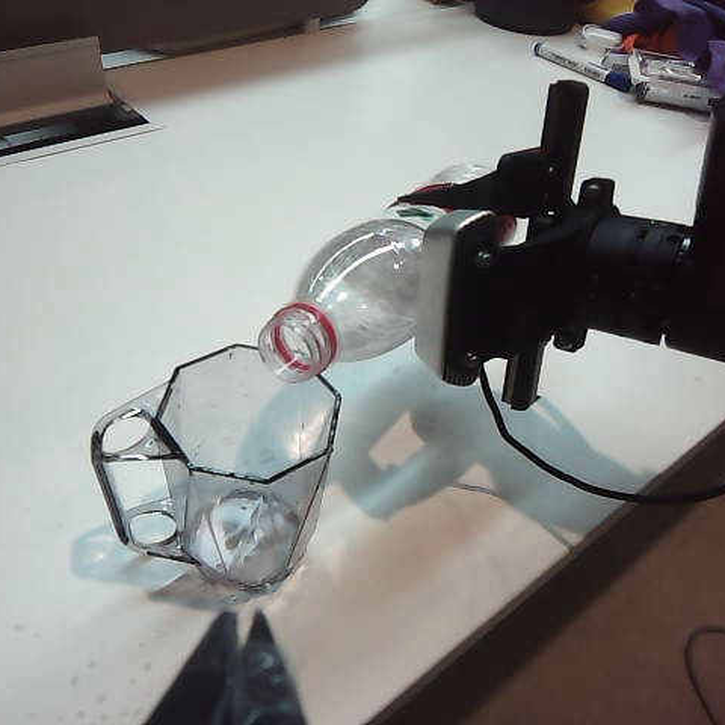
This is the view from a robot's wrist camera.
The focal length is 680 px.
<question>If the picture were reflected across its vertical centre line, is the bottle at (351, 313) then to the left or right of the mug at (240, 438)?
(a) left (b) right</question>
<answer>a</answer>
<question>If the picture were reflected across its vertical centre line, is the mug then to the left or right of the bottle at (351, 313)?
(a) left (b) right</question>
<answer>b</answer>
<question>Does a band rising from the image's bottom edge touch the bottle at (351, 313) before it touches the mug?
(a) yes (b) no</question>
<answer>b</answer>
